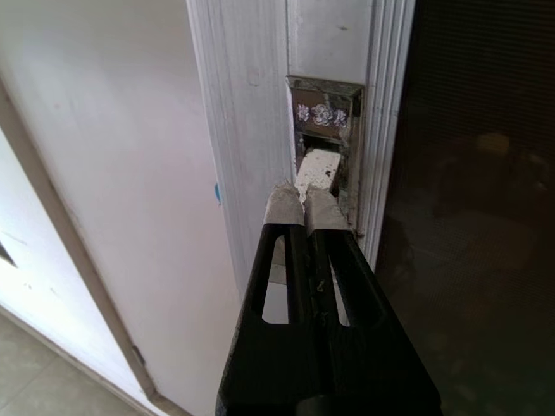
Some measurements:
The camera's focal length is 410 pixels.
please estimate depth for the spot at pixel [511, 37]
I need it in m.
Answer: 0.282
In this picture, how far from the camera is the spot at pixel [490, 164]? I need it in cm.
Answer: 33.6
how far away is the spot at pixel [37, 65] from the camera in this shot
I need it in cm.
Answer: 58.6
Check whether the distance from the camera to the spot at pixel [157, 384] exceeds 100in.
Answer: No
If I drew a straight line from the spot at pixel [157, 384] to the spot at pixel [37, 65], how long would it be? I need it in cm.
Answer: 105.9
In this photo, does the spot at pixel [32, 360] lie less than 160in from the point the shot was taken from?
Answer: Yes
